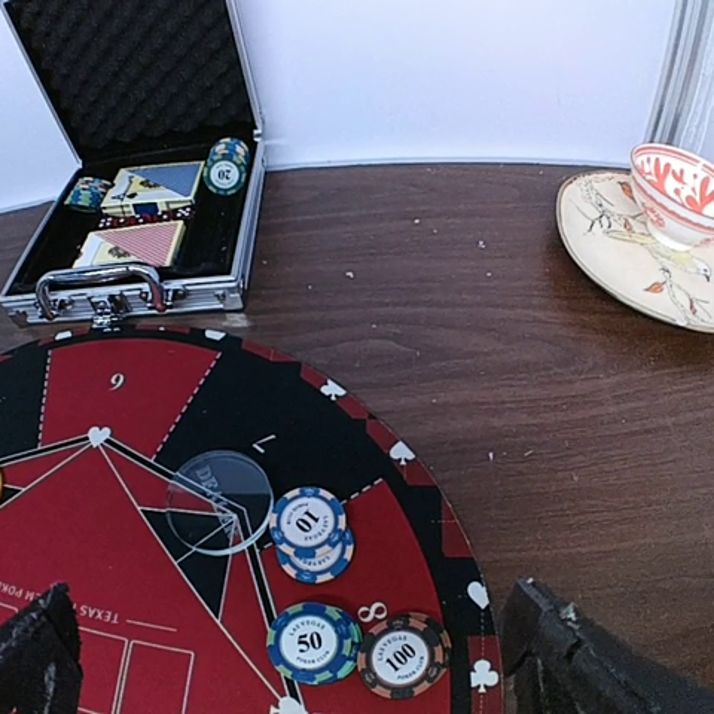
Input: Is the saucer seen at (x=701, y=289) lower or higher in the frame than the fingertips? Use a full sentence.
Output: The saucer seen at (x=701, y=289) is higher in the frame.
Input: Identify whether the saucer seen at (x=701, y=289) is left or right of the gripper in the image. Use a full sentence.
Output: To bring the tool in line with the saucer, nudge it right.
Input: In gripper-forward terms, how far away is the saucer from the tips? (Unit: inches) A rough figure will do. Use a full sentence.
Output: Along where the gripper points, the separation between its tips and the saucer is 9 inches.
